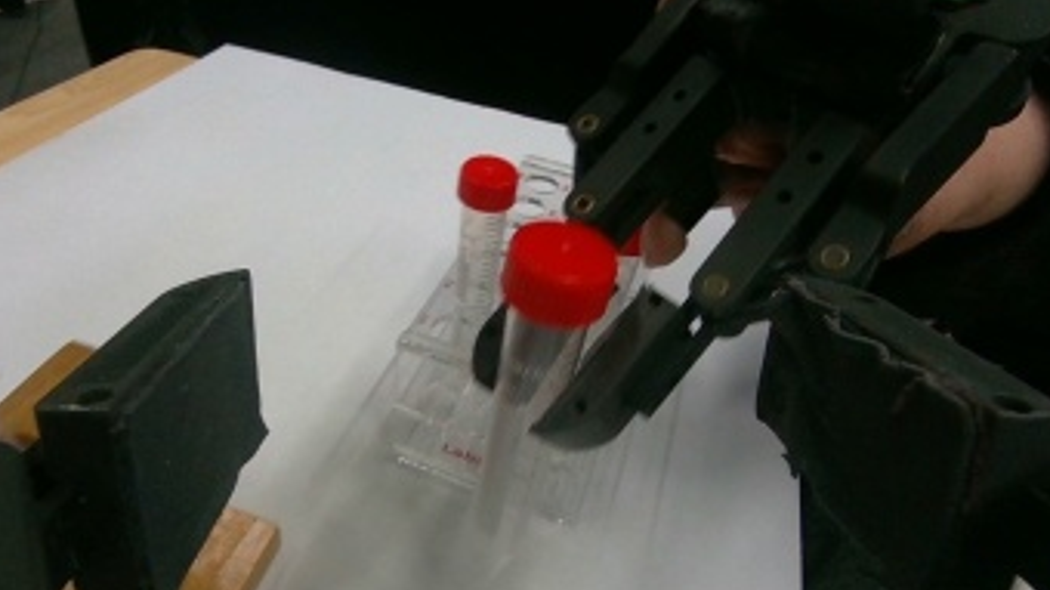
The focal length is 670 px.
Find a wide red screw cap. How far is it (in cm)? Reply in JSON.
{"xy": [489, 174], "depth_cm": 23.1}
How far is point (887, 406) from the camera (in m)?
0.066
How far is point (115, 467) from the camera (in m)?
0.070
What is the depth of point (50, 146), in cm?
45.9
